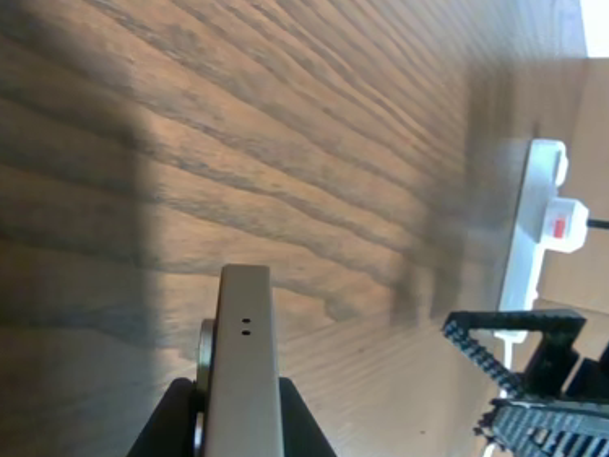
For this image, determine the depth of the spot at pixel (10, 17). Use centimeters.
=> Depth: 8.4 cm.
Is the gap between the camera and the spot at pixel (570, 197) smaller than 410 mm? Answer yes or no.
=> no
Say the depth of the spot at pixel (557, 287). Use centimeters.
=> The camera is 92.1 cm from the spot at pixel (557, 287).
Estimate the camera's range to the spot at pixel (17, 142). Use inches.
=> Somewhere near 3.5 in.
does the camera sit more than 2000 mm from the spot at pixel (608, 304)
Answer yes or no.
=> no
